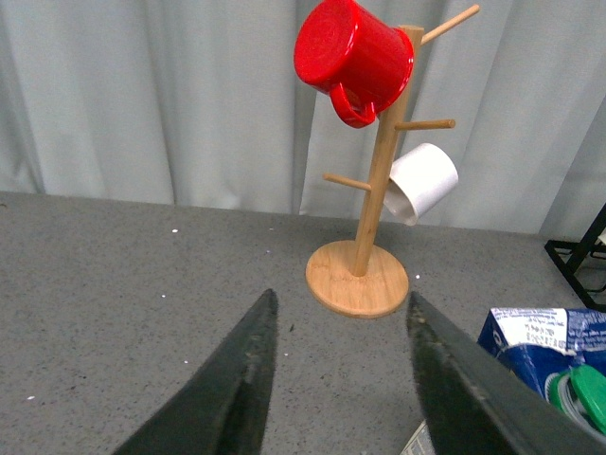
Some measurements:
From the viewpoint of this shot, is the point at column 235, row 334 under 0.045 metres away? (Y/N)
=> N.
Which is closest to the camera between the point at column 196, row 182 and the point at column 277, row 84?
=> point at column 277, row 84
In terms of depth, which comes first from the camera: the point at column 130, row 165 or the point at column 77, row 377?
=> point at column 77, row 377
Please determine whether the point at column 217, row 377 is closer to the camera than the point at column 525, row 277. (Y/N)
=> Y.
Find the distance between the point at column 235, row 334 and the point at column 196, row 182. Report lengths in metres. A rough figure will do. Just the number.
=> 0.53
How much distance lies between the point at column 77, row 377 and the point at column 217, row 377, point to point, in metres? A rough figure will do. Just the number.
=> 0.36
